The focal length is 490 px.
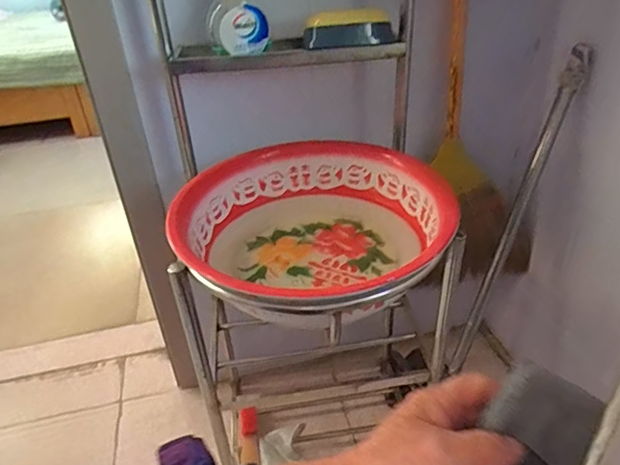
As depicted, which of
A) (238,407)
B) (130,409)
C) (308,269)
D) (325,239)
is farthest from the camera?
(130,409)

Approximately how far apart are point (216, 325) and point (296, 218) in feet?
0.847

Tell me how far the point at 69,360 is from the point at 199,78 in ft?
3.170

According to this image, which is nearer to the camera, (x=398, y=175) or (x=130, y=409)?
(x=398, y=175)

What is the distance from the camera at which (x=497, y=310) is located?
1171mm

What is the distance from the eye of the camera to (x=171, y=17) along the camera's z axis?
0.739 meters

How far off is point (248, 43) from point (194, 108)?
151 millimetres

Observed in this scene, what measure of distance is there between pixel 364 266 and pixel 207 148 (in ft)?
1.284

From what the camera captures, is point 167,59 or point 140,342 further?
point 140,342

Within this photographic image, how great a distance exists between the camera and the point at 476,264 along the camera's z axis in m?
1.126

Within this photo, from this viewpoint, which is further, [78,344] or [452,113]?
[78,344]

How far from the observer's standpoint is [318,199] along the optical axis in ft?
2.858

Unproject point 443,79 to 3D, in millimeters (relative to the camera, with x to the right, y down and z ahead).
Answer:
(239, -275, 867)

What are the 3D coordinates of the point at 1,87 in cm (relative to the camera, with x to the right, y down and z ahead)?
(-153.6, -72.5, 241.2)

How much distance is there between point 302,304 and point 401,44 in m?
0.441

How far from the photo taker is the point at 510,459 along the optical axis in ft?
1.095

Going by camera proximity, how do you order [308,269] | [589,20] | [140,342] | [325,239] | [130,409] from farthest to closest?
[140,342] → [130,409] → [589,20] → [325,239] → [308,269]

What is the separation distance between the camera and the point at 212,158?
3.033 ft

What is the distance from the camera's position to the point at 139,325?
4.468ft

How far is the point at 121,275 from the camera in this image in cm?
164.3

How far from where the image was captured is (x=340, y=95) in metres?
0.926

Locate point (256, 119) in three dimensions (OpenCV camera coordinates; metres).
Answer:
(-0.098, -0.208, 0.891)

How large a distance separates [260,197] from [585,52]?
0.595 meters
